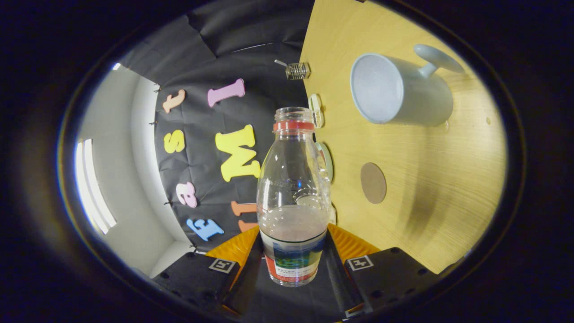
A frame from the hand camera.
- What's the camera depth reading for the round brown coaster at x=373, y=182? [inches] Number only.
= 12.2
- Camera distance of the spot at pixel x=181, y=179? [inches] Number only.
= 40.0
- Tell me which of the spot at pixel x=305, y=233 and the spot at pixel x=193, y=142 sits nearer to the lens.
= spot at pixel x=305, y=233
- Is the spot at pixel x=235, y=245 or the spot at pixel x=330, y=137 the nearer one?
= spot at pixel x=235, y=245
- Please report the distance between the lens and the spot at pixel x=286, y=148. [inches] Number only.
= 3.9
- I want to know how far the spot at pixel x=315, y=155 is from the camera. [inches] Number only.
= 4.0
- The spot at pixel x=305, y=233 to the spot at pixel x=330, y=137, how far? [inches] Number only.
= 20.1
